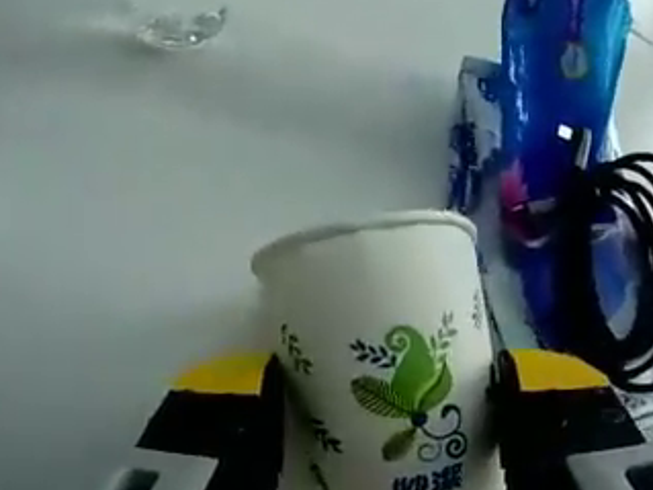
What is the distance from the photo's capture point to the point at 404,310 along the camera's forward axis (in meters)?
0.091

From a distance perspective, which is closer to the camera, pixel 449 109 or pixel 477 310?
pixel 477 310

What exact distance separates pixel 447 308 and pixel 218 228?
97 mm

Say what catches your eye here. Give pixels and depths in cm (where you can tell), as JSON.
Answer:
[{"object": "white paper cup", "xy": [389, 363], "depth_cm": 9.1}, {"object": "blue tissue pack", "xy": [563, 76], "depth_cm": 16.4}, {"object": "white table", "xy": [93, 210], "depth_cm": 15.0}, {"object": "black cable coil", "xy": [649, 261]}]

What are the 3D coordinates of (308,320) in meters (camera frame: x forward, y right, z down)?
(0.097, -0.004, 0.017)

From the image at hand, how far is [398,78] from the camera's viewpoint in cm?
22.5

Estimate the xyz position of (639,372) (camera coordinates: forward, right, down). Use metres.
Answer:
(0.160, 0.143, 0.069)

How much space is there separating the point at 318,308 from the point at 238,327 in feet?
0.201

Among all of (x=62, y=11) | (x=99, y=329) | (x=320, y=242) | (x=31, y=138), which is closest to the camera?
(x=320, y=242)

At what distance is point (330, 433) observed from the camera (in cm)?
9.6

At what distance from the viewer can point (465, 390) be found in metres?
0.093

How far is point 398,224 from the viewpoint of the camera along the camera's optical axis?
0.093m

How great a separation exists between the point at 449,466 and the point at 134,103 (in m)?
0.182

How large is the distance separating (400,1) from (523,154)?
0.557ft

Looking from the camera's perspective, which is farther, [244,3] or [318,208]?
[244,3]

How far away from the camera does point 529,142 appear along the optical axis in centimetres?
16.6

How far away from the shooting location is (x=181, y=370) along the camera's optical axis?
0.445ft

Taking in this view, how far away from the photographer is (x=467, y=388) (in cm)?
9.3
